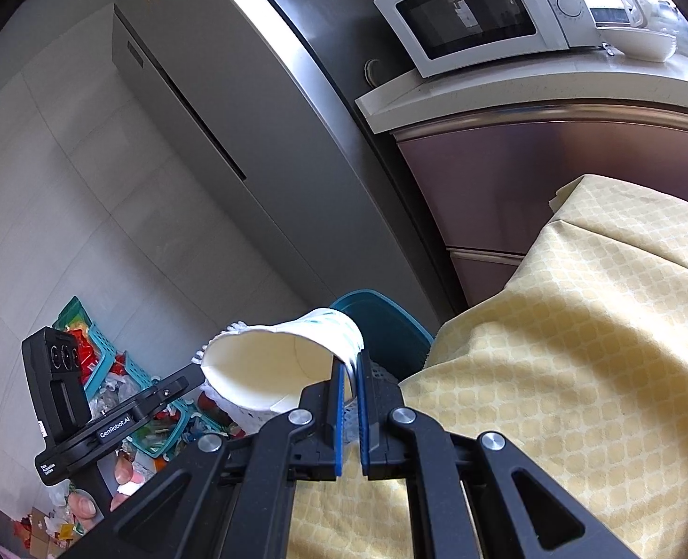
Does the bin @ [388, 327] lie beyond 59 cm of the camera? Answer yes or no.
no
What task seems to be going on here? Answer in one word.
Cleaning
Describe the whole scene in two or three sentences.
A black gripper holds an open, pale paper-like container in a kitchen, with a yellow patterned cloth on the right and a teal bin behind. A tall grey fridge stands against the tiled floor, and a white microwave sits on a counter above dark drawers. At the lower left, a hand is near another black device, with turquoise baskets of colourful packaged items beyond it.
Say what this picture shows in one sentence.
It shows a black gripper holding a pale, open-ended container in a kitchen, near a teal bin and a yellow patterned cloth.
